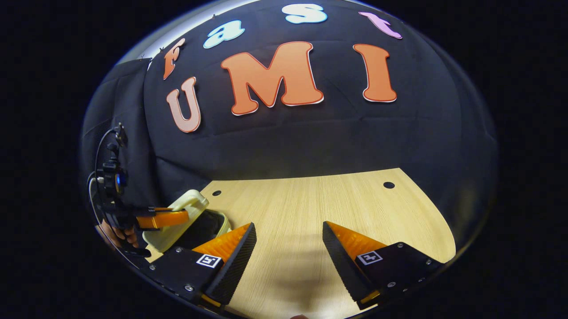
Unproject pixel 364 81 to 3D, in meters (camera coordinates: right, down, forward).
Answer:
(0.284, -0.338, 0.372)

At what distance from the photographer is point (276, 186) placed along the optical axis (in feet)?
2.183

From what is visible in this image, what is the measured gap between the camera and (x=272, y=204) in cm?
55.0

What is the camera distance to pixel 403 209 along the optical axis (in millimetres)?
355

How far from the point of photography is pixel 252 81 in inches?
16.96

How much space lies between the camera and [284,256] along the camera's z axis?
12.62 inches

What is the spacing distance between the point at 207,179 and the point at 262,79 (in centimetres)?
68.3

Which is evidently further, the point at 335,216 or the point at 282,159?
the point at 282,159

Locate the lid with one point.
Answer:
[191,208]

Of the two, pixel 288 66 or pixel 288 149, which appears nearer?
pixel 288 66

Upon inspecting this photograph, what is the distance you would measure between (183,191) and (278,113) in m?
0.845

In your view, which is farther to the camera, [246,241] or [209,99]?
[209,99]

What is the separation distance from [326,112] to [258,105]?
0.251m

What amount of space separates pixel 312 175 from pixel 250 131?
0.356 m

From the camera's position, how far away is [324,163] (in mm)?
615

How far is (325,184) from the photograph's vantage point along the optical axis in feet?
1.993

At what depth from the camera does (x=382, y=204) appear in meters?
0.416

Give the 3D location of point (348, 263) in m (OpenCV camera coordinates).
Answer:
(0.042, 0.078, 0.067)
